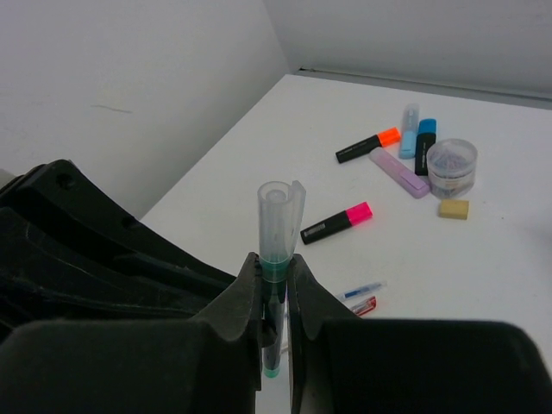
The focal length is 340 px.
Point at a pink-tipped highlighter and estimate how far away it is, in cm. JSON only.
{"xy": [359, 213], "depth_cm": 47.3}
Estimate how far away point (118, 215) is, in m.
0.16
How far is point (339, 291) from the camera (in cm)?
43.0
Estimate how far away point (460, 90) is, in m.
0.59
